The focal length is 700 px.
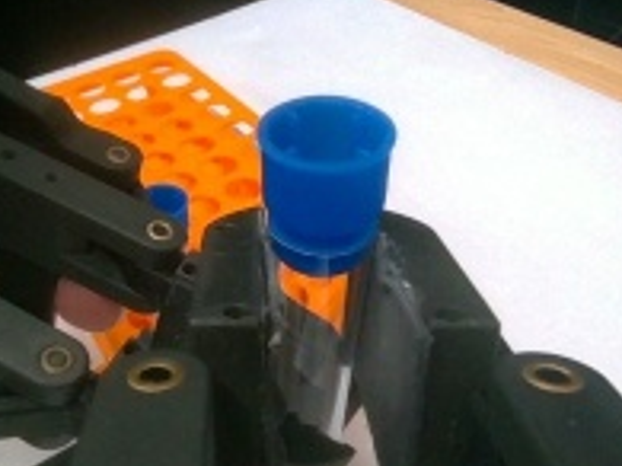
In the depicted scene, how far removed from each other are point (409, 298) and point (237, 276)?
0.066 ft

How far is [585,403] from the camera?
0.223 feet

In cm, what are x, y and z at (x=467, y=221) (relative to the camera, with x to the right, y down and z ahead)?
(7.8, -0.6, 36.3)

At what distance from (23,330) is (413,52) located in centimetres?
44.0

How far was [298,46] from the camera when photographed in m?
0.523

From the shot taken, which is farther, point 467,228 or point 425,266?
point 467,228

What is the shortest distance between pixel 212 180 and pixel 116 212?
0.189 meters

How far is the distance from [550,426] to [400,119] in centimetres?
38.7

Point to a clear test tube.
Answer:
(304,330)

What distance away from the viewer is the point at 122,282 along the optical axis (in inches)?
5.41

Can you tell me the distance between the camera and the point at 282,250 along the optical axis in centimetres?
8.0

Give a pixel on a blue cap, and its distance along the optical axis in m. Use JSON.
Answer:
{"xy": [326, 180], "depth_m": 0.071}

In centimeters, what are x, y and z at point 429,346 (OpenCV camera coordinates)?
(1.2, 1.2, 7.4)

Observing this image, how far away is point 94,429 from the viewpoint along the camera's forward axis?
6.1 centimetres

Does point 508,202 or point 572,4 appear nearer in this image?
point 508,202

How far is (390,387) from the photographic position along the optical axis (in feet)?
0.270

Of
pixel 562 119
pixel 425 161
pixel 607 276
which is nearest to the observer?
pixel 607 276

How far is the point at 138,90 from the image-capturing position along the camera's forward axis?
1.293 ft

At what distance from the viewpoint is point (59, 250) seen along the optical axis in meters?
0.139
